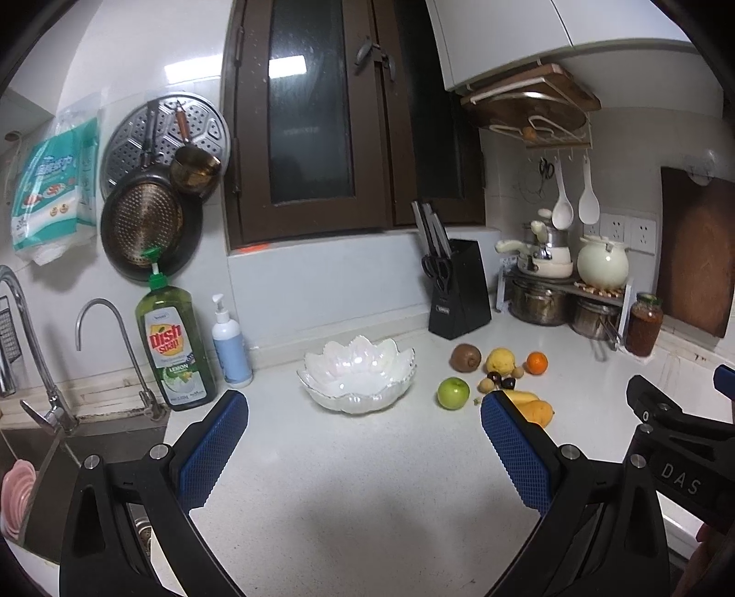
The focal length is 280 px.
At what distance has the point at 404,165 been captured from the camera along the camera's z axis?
66.9cm

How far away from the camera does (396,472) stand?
0.309 meters

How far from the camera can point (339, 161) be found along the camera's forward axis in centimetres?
58.2

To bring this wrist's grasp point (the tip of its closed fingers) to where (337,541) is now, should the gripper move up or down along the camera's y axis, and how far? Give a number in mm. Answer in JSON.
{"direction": "down", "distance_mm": 200}

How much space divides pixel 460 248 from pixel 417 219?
117mm

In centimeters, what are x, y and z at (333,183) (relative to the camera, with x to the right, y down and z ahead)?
(-7.0, -29.2, 59.5)

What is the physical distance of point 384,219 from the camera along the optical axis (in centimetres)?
63.9

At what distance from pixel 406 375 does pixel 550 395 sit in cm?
26.6

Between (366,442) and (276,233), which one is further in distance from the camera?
(276,233)

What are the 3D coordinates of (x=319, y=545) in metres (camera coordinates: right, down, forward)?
(-0.045, 0.238, 0.212)

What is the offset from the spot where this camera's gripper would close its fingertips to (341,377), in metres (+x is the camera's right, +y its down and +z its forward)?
(-0.042, 0.087, 0.385)

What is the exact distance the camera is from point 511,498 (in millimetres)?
239

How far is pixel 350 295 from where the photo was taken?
0.643 metres

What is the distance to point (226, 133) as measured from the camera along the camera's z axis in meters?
0.421

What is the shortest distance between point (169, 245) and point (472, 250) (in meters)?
0.633

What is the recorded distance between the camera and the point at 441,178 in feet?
2.418

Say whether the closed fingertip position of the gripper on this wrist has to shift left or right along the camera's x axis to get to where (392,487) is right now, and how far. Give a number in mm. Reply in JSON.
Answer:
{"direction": "right", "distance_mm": 34}

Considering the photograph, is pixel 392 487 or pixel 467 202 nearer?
pixel 392 487

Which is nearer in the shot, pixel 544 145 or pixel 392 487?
pixel 392 487

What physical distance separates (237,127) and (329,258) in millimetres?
376

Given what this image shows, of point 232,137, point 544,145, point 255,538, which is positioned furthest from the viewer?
point 544,145

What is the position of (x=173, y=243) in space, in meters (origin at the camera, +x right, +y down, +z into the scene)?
(-0.344, -0.124, 0.415)

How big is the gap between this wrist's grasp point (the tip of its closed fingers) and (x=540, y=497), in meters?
0.092

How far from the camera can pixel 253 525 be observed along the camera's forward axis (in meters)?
0.230

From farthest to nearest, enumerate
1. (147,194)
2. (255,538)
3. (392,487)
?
(147,194) > (392,487) > (255,538)

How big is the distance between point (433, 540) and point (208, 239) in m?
0.591

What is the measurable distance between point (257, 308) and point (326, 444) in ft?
1.057
